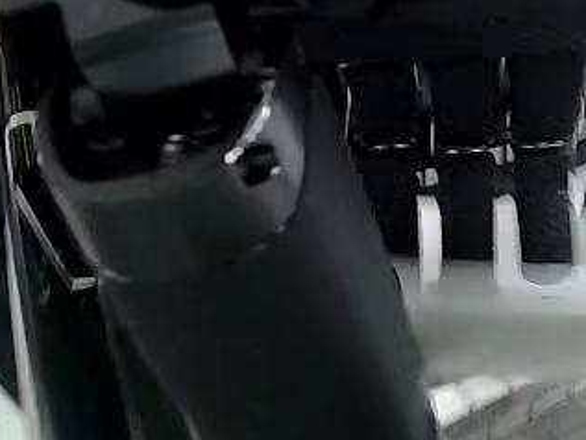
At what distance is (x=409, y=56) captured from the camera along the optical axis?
0.076m

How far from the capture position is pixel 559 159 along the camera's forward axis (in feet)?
0.362

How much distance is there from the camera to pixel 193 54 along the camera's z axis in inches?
2.34

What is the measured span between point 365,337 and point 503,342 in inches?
2.15

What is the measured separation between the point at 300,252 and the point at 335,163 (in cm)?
1.2

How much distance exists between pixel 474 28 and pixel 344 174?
0.025m

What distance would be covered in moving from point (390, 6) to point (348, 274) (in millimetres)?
32

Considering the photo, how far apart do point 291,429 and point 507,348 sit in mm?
59

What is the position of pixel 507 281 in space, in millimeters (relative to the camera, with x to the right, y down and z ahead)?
(45, 13, 112)

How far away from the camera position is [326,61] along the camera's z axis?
7.0 cm

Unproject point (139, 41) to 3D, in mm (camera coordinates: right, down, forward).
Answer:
(-15, -18, 59)

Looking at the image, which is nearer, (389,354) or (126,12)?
(126,12)

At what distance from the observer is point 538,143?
0.111 metres

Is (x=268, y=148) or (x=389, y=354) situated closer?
(x=268, y=148)

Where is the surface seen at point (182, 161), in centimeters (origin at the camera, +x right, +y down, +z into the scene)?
(-1.1, -0.6, 5.7)

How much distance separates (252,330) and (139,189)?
0.021m

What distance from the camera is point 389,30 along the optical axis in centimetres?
6.5

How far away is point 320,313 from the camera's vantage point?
0.069m

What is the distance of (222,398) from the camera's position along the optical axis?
0.074m

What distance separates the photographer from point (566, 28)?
6.5 cm

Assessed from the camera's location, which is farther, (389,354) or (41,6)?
(389,354)
